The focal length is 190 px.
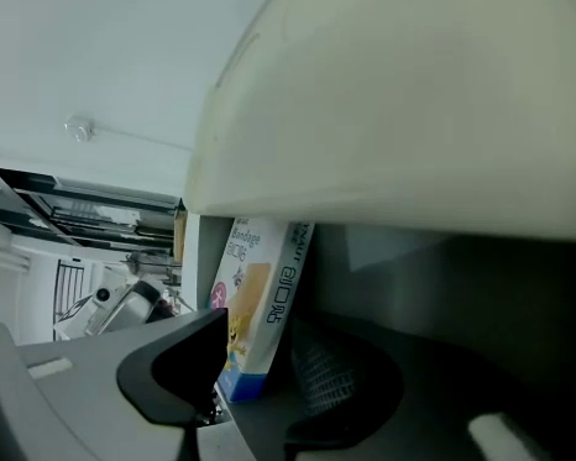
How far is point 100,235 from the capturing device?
2072 millimetres

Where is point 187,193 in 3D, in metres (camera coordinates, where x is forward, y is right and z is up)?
(0.150, -0.090, 0.033)

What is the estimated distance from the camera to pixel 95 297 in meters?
0.154

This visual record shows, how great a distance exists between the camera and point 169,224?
1.996 metres

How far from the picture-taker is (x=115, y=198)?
4.178 feet

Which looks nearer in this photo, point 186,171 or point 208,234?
point 208,234

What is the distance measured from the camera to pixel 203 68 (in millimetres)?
344

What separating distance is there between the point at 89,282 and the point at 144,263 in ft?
7.330

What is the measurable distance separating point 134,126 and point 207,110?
57.6cm

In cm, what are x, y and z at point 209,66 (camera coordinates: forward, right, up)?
(34.3, -18.3, 41.6)

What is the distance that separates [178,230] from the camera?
0.909 m

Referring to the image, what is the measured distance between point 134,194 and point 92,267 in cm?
373.0

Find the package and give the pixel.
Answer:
(256, 292)

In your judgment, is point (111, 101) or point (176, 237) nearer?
point (111, 101)

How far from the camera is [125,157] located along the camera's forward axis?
1.816 feet

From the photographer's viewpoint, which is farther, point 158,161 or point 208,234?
point 158,161

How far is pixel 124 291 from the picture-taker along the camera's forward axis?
0.187m

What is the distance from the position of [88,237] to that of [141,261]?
1.009 metres
